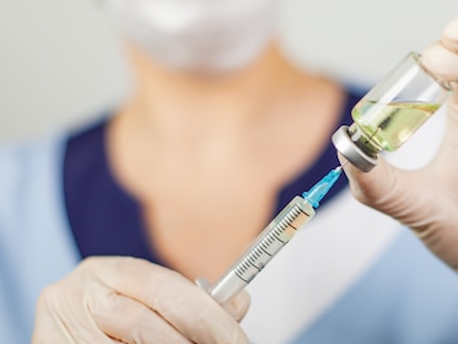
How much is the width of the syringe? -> approximately 0.4 inches
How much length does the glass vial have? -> approximately 1.8 inches
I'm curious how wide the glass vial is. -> approximately 0.9 inches
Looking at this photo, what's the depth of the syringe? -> approximately 17.7 inches
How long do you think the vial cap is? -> approximately 0.8 inches
